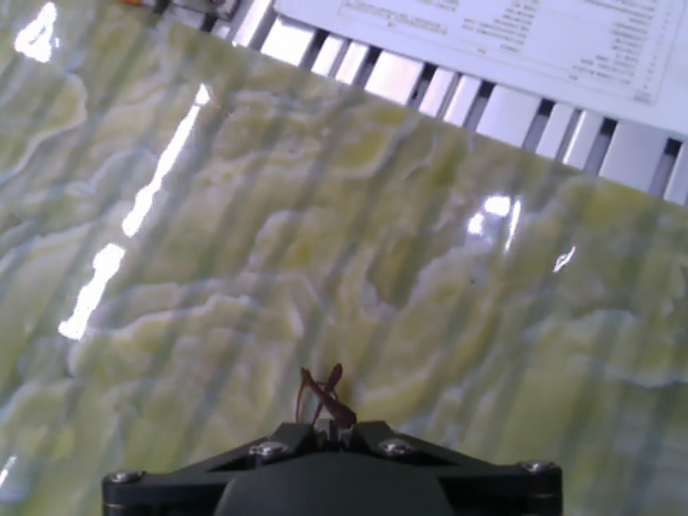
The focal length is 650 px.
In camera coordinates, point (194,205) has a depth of 16.5 inches.
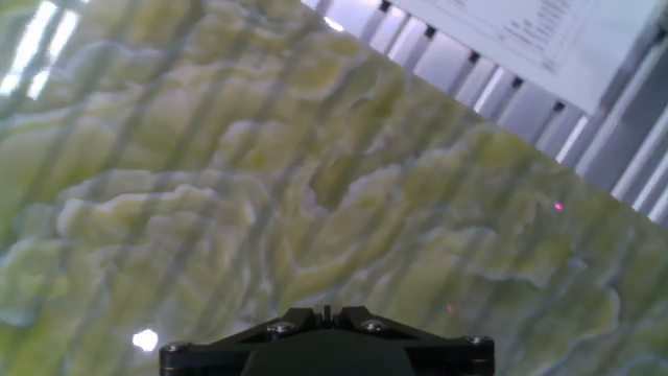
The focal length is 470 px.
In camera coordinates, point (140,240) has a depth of 14.4 inches.
